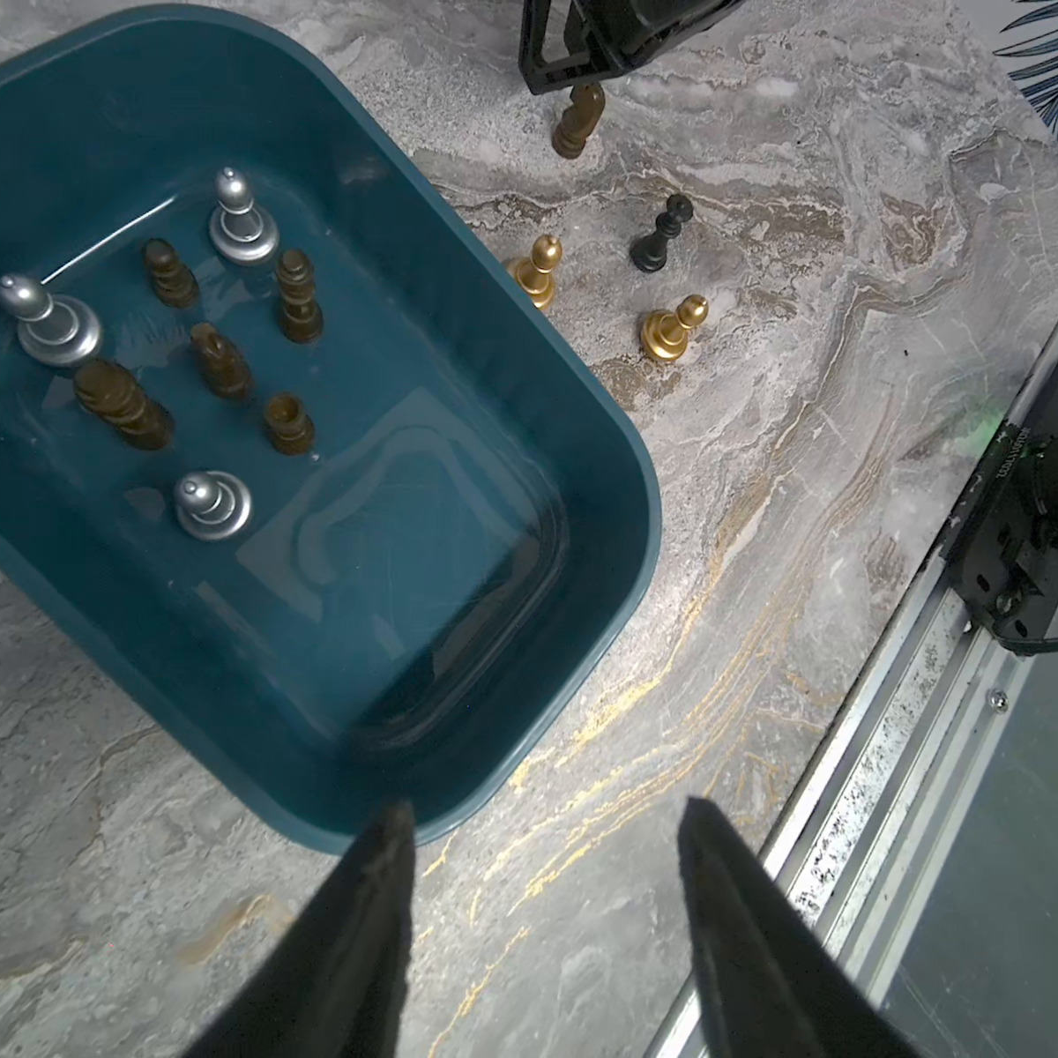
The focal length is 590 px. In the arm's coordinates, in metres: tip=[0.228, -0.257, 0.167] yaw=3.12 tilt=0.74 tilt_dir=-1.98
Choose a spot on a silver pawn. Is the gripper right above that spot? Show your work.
Silver pawn: pixel (56, 321)
Where the gripper would land: (433, 716)
Offset right in the image ≈ -0.134 m
Offset up in the image ≈ 0.128 m
Image right, in the arm's axes = (cos(yaw), sin(yaw)) = (cos(3.12), sin(3.12)) = (-1.000, 0.022)
Image up, in the arm's axes = (-sin(yaw), cos(yaw)) = (-0.022, -1.000)
Move = offset right · image right + offset up · image up = -0.134 · (-1.000, 0.022) + 0.128 · (-0.022, -1.000) = (0.131, -0.131) m
New position = tip + move = (0.228, -0.257) + (0.131, -0.131) = (0.359, -0.388) m
Distance to move = √(0.131² + (-0.131)²) = 0.185 m
Lined up (within 0.02 m)? 0.185 ≥ 0.02, so no
